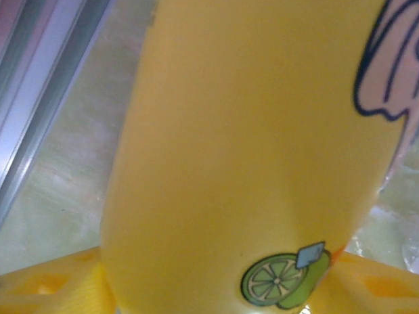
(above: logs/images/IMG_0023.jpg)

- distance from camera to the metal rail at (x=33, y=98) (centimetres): 10.7
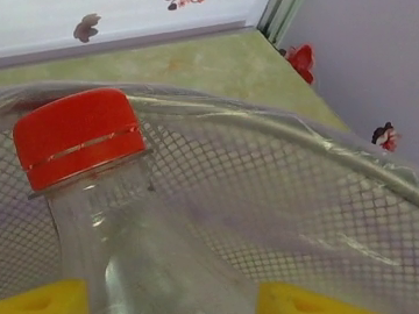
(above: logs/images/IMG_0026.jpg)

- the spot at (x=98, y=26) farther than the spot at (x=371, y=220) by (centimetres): 40.1
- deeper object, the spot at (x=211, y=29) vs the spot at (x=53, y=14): spot at (x=211, y=29)
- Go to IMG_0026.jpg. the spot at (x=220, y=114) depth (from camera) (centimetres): 13.9
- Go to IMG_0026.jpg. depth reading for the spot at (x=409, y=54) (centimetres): 59.1
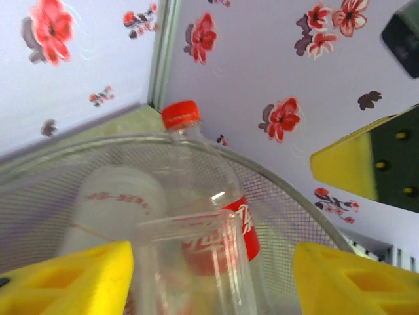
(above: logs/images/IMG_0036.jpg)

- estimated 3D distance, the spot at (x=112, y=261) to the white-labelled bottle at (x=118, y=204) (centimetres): 10.0
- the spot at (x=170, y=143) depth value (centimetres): 20.8
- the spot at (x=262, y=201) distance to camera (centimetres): 22.8
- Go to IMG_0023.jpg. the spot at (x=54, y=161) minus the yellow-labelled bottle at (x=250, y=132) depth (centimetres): 6.0
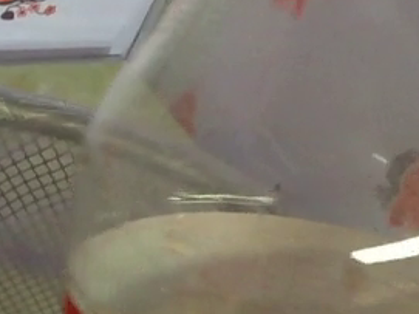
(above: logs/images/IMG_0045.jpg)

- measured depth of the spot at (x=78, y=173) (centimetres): 17.2
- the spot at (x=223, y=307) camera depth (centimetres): 7.3
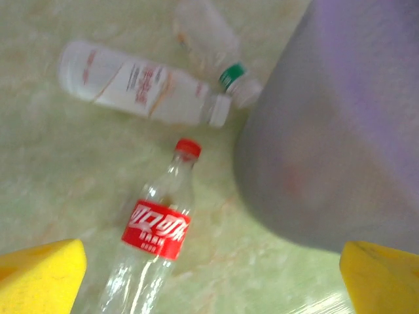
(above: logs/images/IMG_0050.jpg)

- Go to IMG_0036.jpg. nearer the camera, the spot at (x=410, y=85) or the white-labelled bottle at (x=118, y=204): white-labelled bottle at (x=118, y=204)
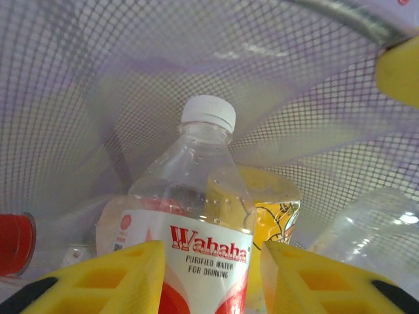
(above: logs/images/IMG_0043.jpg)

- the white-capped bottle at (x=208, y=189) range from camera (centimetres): 12.3
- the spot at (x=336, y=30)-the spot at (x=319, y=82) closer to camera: spot at (x=336, y=30)
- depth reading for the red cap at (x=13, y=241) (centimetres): 12.2
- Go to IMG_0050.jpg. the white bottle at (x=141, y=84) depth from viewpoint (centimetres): 28.7
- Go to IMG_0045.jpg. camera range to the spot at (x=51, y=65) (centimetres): 65.3
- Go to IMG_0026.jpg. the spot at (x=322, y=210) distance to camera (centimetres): 15.2
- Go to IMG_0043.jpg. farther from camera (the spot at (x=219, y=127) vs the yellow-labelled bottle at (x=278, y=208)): yellow-labelled bottle at (x=278, y=208)
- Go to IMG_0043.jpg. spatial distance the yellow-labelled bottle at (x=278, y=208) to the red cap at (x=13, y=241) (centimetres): 14.4
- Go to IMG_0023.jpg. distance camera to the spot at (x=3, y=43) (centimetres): 10.3
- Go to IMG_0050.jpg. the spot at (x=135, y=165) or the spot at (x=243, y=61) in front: spot at (x=135, y=165)
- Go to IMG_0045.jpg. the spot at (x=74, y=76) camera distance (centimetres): 65.9
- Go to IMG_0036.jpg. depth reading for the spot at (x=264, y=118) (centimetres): 63.2
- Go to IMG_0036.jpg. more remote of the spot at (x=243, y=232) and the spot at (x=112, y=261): spot at (x=243, y=232)
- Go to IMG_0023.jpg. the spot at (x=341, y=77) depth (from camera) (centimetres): 5.0
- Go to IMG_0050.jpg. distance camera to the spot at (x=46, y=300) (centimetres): 7.4
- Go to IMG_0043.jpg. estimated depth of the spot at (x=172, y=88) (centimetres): 14.2
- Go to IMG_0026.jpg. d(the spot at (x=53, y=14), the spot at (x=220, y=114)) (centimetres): 42.8
